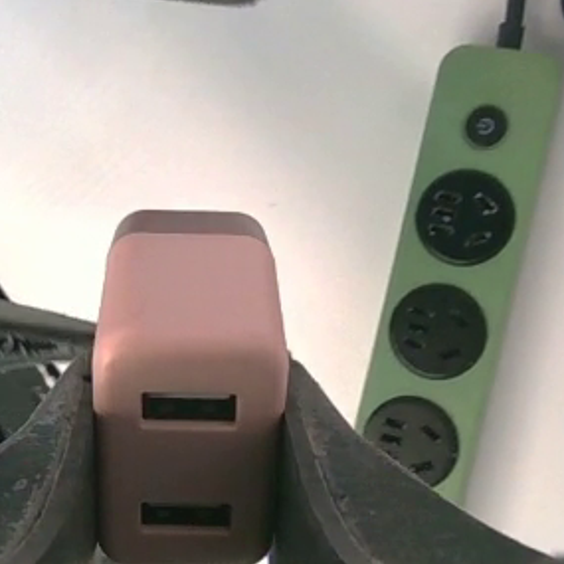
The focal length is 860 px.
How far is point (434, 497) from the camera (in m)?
0.09
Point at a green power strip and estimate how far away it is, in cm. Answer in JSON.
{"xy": [499, 86], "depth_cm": 32.4}
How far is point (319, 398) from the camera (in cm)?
12.1
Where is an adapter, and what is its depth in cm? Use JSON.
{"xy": [190, 335], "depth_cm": 11.3}
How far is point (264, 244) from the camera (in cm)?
13.6
